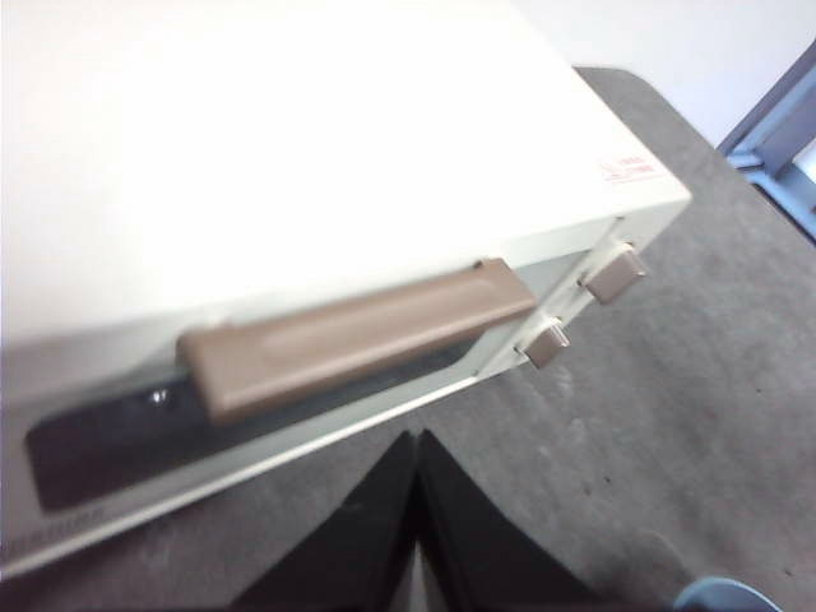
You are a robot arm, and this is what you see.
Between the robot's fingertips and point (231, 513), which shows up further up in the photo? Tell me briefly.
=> The robot's fingertips are further up in the photo.
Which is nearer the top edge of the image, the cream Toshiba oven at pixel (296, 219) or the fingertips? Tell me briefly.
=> The cream Toshiba oven at pixel (296, 219) is closer to the top edge than the fingertips.
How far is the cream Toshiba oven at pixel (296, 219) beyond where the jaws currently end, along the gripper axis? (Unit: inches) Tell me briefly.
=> About 3.4 inches, forward only.
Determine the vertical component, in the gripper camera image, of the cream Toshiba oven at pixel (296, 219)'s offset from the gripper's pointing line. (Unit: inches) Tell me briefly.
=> Shift 1.2 inches up to line up.
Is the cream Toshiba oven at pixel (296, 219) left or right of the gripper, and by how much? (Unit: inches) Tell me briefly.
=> That's 1.6 inches left.
